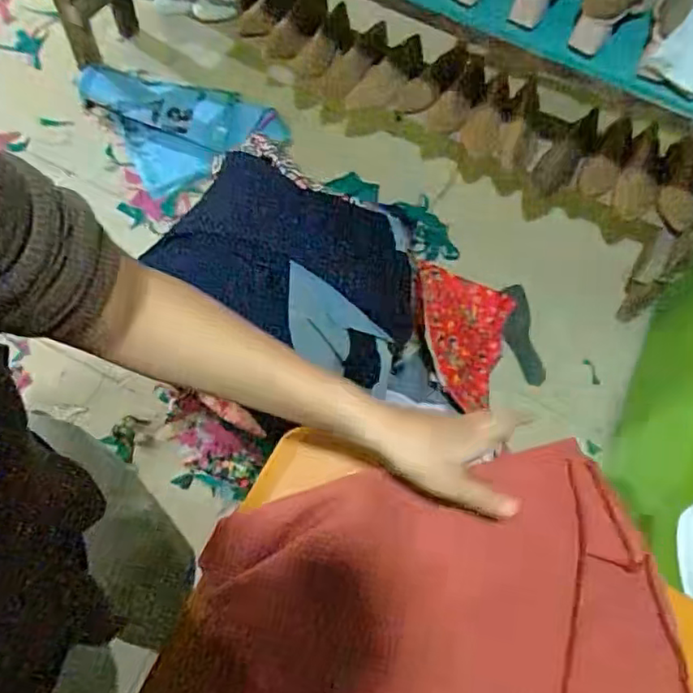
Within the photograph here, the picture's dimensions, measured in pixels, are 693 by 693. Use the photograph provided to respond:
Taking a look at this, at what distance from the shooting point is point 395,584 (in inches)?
19.45

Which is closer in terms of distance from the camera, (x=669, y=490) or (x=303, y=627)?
(x=303, y=627)

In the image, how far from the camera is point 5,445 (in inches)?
14.87

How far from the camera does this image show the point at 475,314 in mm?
1400

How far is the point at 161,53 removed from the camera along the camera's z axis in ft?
5.558

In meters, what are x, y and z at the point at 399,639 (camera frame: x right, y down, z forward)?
(0.042, 0.231, 0.486)

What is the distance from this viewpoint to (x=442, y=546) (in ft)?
1.638

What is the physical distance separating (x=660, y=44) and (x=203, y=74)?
1.222 metres

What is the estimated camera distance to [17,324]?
335 mm

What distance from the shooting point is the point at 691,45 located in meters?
0.885

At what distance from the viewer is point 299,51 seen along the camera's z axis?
1457 millimetres

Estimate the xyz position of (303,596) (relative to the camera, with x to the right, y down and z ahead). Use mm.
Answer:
(-35, 203, 502)

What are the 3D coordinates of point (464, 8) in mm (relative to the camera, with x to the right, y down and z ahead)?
(188, -539, 986)

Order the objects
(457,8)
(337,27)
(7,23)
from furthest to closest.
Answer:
1. (7,23)
2. (337,27)
3. (457,8)

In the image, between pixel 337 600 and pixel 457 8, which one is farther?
pixel 457 8

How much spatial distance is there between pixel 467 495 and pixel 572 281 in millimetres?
1255

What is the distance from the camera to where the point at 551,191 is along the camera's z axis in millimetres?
1360

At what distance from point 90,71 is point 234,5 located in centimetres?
46.7

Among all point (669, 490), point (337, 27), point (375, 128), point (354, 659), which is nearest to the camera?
point (354, 659)

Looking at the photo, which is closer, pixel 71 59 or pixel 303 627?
pixel 303 627

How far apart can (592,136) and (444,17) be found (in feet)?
1.587

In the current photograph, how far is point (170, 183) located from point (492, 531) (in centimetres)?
129.1

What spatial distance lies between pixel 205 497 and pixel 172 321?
3.008 ft
